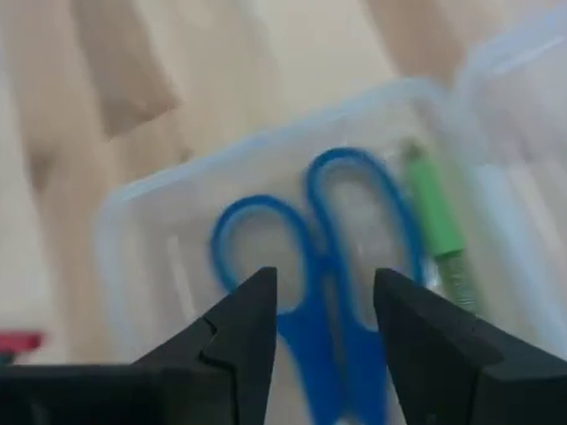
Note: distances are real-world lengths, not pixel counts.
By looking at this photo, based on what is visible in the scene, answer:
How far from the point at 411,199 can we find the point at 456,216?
0.018 meters

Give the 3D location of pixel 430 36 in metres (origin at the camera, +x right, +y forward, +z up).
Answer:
(0.060, 0.162, 0.072)

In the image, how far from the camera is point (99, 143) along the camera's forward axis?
0.190 meters

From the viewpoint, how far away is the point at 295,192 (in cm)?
16.3

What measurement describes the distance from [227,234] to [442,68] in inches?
4.25

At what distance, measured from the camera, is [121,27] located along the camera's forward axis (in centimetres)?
19.9

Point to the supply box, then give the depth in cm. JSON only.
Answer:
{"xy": [127, 236], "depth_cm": 17.7}

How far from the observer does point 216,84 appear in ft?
0.593

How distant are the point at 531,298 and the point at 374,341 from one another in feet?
0.186

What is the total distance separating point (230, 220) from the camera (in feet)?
0.524

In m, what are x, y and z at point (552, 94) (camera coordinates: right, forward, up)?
(0.101, 0.147, 0.044)

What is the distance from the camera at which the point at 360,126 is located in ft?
0.532

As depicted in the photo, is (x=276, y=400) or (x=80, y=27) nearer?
(x=276, y=400)

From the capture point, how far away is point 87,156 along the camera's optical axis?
0.190m

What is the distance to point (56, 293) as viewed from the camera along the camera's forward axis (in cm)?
18.1

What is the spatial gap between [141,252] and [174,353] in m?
0.122

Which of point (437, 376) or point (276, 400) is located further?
point (276, 400)

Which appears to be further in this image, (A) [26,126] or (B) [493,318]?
(A) [26,126]
